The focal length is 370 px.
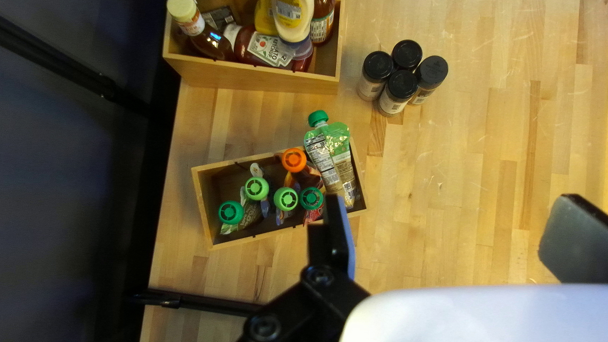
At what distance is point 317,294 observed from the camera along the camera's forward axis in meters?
0.10

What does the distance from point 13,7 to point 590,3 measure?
36.53 inches

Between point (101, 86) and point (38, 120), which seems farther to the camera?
point (101, 86)

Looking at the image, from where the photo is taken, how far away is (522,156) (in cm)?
63.8

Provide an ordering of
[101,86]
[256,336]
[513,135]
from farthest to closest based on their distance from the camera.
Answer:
[101,86], [513,135], [256,336]

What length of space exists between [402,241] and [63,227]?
606 millimetres

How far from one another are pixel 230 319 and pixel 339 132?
0.37 meters

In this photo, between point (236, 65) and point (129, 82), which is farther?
point (129, 82)

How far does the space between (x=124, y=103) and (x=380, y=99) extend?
533mm

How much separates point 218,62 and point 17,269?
0.45m

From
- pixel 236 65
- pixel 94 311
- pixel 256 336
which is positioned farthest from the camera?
pixel 94 311

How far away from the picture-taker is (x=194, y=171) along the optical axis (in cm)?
57.3

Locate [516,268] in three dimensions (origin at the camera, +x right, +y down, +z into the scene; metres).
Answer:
(0.352, 0.162, 0.611)

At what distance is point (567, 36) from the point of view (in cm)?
66.3

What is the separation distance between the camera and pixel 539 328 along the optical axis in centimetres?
7.1

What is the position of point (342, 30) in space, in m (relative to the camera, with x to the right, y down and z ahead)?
(0.064, -0.233, 0.618)

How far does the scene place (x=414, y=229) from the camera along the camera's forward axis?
626mm

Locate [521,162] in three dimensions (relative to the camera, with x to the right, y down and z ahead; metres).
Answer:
(0.371, -0.014, 0.637)

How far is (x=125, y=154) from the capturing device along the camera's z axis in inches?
31.93

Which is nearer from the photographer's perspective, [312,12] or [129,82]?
[312,12]

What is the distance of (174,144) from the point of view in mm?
662

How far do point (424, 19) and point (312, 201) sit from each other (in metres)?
0.39

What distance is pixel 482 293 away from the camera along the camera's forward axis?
80mm
